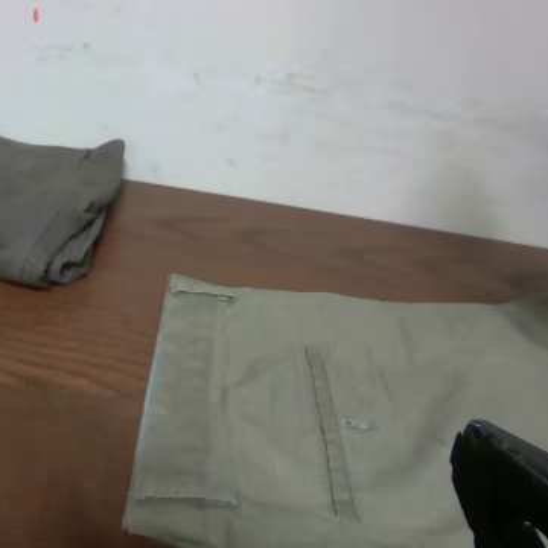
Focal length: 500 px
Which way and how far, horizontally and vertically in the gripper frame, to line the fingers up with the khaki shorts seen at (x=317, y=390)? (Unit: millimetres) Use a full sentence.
To line the gripper up with the khaki shorts seen at (x=317, y=390) in its own frame, it should move 68 mm to the right and 154 mm down.
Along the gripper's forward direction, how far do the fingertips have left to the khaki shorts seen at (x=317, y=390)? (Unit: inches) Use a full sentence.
The remaining forward travel before the fingers are even with the khaki shorts seen at (x=317, y=390) is 8.1 in.
